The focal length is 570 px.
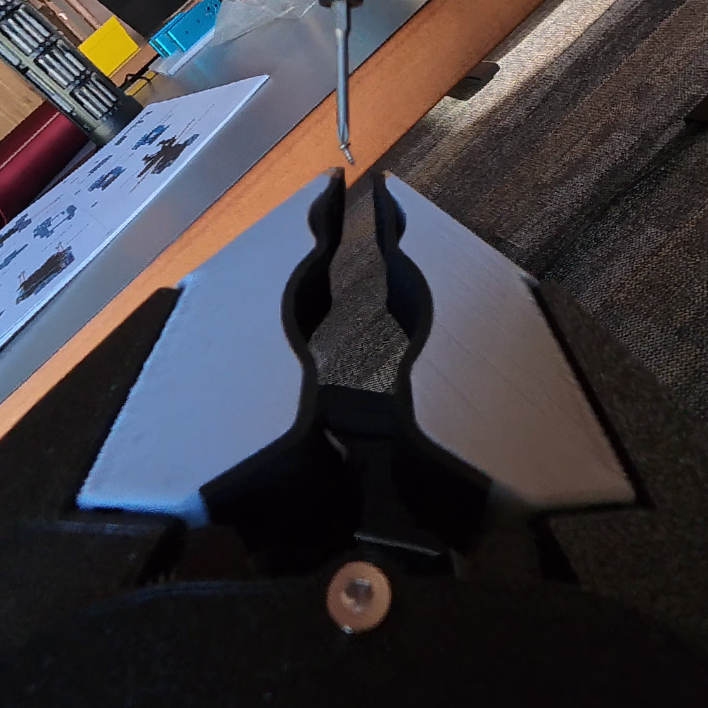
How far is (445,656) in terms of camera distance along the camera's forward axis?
5.4 cm

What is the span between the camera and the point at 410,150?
69.78 inches

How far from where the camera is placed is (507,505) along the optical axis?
0.227 feet

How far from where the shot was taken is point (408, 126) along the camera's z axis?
19.9 centimetres

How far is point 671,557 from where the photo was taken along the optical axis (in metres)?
0.064

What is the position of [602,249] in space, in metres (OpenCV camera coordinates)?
(0.482, -0.213, 1.066)

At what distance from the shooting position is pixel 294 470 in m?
0.075

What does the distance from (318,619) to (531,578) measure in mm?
21

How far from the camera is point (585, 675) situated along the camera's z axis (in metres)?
0.053

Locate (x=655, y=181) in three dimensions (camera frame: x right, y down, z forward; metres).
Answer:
(0.605, -0.353, 1.068)

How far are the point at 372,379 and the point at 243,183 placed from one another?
113.4 centimetres

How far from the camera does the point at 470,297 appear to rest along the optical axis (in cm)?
9.2

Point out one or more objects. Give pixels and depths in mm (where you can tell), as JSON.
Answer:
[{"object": "open instruction booklet", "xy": [58, 249]}, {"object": "red tube", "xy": [14, 169], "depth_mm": 544}, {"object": "black bit holder", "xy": [22, 37], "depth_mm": 430}]
